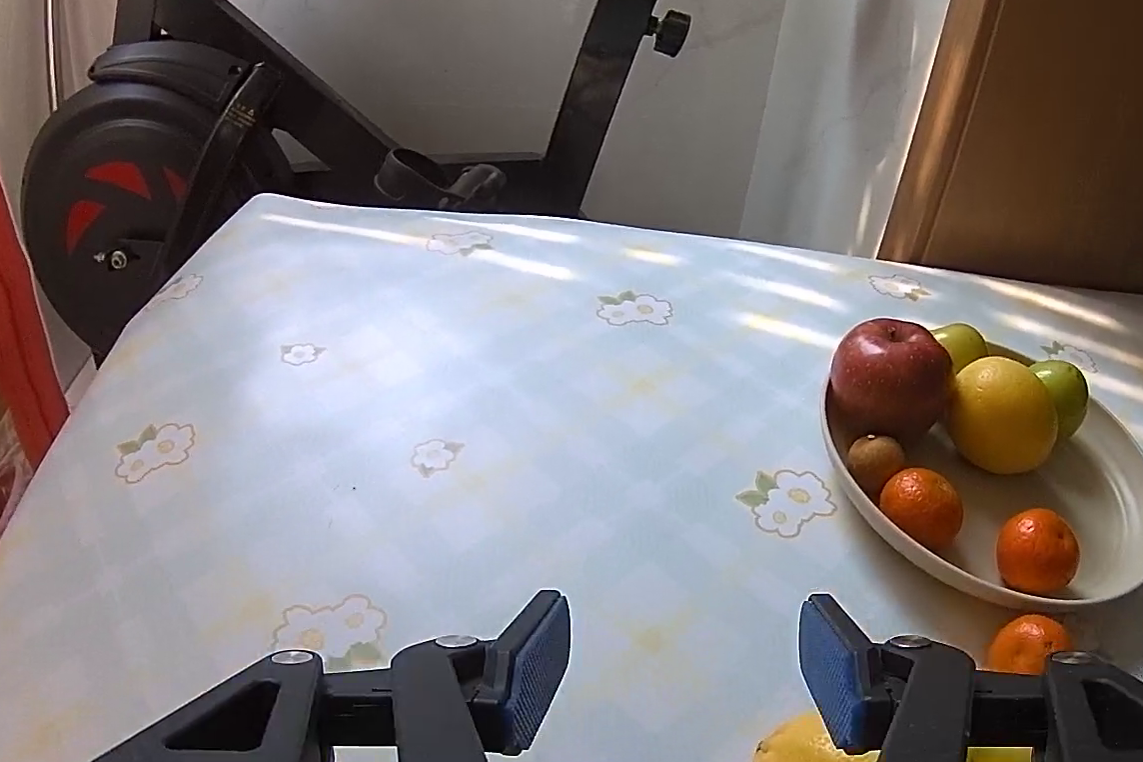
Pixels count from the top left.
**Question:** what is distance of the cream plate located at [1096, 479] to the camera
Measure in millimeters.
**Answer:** 373 mm

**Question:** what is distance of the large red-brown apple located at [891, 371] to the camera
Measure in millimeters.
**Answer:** 329 mm

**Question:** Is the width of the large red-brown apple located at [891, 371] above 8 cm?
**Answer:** no

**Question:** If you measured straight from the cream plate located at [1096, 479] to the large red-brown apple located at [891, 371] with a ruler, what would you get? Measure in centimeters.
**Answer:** 15.4 cm

